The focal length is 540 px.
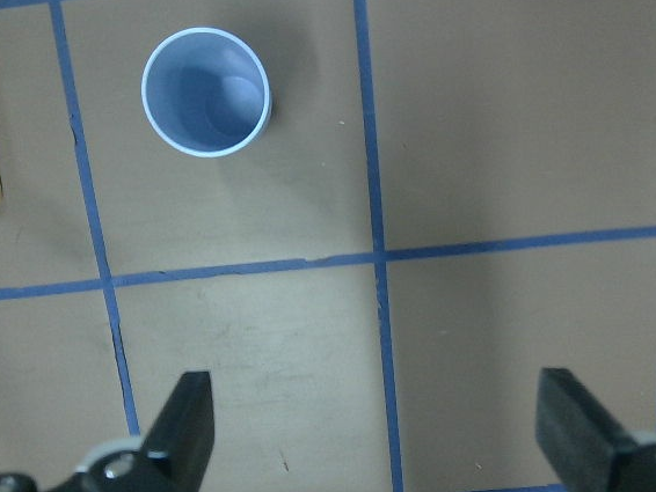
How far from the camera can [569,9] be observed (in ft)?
1.349

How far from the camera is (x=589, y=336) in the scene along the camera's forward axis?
46.1cm

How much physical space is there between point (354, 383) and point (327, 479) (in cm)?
10.0

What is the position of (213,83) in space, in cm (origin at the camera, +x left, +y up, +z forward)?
(9.1, 13.0, 43.5)

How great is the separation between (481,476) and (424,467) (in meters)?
0.053

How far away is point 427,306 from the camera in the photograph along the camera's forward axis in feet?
1.519

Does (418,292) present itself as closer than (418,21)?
No

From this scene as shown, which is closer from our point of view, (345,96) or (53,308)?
(345,96)

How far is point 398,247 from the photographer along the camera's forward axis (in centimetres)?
45.4

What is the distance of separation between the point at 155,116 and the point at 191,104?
0.062 m

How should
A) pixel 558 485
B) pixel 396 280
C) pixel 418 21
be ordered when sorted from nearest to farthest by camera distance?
1. pixel 418 21
2. pixel 396 280
3. pixel 558 485

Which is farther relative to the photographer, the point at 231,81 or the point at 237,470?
the point at 237,470

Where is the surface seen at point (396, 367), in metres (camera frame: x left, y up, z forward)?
(-0.061, -0.107, 0.475)

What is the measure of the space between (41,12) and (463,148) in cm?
35.2

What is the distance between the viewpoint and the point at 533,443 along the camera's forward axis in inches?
19.01

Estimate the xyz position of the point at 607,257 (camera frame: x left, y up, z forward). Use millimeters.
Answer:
(-233, -10, 447)

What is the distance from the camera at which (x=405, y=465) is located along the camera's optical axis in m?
0.494

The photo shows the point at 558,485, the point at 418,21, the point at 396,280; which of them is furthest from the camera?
the point at 558,485

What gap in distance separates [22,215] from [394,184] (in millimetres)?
317

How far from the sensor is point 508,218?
44.5 centimetres

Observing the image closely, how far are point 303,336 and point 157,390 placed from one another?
14.4 centimetres

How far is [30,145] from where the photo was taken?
0.454 metres

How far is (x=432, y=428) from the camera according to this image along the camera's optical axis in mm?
485
